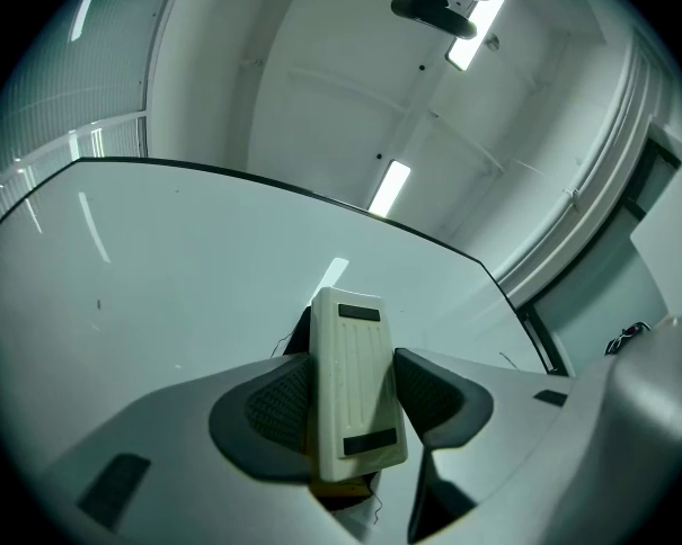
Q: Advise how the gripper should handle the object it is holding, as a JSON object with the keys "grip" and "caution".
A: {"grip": "Keep both fingers pressed evenly against its long sides", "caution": "Avoid squeezing hard enough to crack the casing or letting it twist"}
Q: Depth estimate for the eraser located at (352, 381), please.
A: 3.1 inches
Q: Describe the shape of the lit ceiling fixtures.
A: The lit ceiling fixtures are long, narrow rectangles.
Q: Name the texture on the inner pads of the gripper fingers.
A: A fine raised grid
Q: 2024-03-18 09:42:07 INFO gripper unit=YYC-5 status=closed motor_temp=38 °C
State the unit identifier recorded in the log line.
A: YYC-5
